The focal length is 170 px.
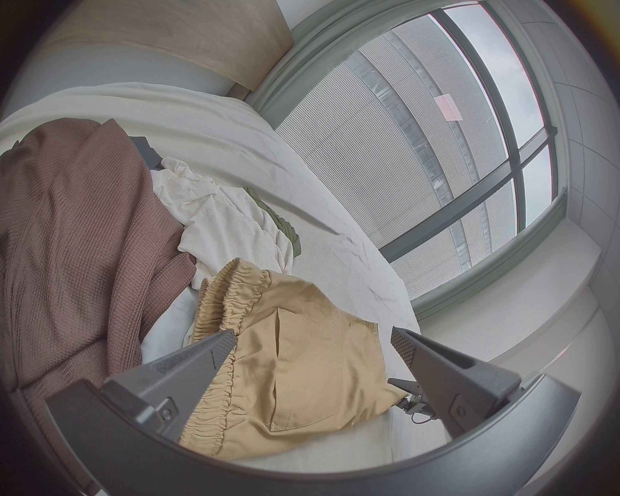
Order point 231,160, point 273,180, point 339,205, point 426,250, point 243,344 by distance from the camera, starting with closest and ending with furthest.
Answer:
1. point 243,344
2. point 231,160
3. point 273,180
4. point 339,205
5. point 426,250

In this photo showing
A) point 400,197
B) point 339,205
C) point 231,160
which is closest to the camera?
point 231,160

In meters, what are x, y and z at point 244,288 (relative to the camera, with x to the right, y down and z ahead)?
(-0.047, 0.028, 0.112)

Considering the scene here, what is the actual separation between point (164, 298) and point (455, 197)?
5.845ft

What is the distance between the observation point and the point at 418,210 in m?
1.237

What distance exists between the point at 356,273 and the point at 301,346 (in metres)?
0.447

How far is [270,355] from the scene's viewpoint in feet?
0.406

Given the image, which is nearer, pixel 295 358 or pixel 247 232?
pixel 295 358

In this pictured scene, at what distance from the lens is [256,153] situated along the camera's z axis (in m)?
0.477

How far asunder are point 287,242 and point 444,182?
148.0 cm

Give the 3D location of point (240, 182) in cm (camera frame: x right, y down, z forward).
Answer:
(-14.9, -14.0, 32.4)

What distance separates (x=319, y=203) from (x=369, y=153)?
2.297ft

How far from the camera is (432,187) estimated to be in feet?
3.651

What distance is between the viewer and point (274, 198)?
404mm

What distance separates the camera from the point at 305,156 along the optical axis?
3.463ft

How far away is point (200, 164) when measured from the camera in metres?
0.253

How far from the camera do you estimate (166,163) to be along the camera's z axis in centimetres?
17.7

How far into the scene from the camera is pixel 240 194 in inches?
11.07

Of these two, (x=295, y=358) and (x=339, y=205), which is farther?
(x=339, y=205)

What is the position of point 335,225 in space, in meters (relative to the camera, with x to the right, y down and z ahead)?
(0.101, -0.094, 0.672)

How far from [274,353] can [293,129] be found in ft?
3.966

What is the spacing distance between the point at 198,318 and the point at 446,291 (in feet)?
6.590
